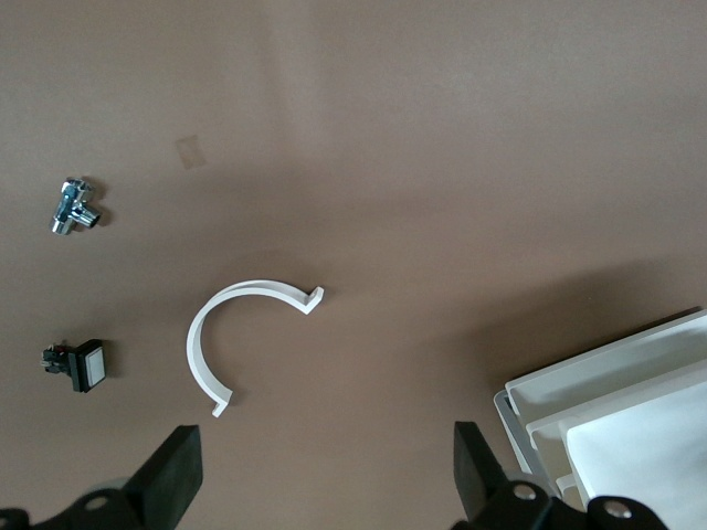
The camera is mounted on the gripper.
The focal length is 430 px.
| sideways move to the small black switch at 77,366 (millimeters; use signs: + is right) | -293 |
| Image vertical correction to aim the jaws at the small metal fitting at 76,209 | up |
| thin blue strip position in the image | Not found. |
